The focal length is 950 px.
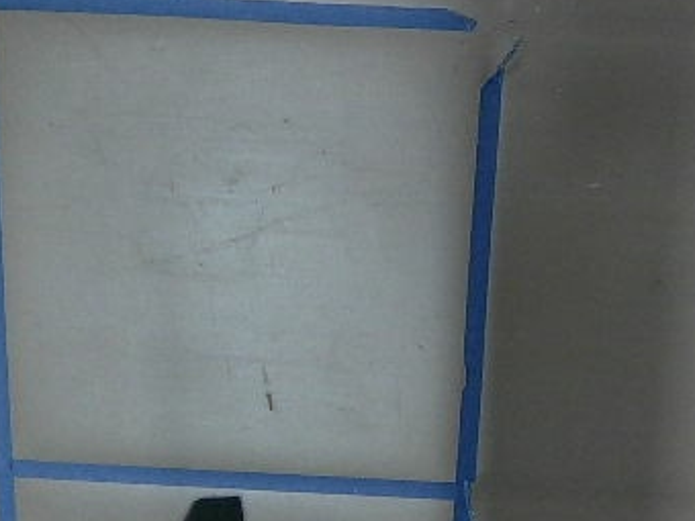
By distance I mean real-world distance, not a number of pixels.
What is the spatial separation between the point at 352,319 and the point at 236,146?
4.02 inches

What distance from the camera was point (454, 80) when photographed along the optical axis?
1.446 feet

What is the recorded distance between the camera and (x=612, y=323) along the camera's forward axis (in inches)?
18.17

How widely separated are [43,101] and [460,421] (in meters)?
0.256

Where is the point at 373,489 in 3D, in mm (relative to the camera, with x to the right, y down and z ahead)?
(14, 118, 495)

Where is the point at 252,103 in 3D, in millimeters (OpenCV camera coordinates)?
(-45, -75, 453)

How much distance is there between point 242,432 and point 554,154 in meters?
0.211

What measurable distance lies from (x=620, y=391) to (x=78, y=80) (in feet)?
0.997

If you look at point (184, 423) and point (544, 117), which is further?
point (184, 423)

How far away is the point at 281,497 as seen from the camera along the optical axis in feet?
1.645

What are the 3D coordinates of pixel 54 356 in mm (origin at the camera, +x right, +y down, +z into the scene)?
(-146, 48, 494)

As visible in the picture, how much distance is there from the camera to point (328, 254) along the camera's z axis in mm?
467

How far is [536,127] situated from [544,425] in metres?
0.152

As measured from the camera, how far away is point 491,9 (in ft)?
1.414

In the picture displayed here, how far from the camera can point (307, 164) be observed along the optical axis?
1.501 ft

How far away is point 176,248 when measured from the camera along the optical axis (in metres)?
0.474

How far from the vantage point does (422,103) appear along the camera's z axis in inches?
17.52

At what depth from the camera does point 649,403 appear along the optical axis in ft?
1.541

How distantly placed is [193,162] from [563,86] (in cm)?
18.0

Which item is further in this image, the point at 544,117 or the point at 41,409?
the point at 41,409
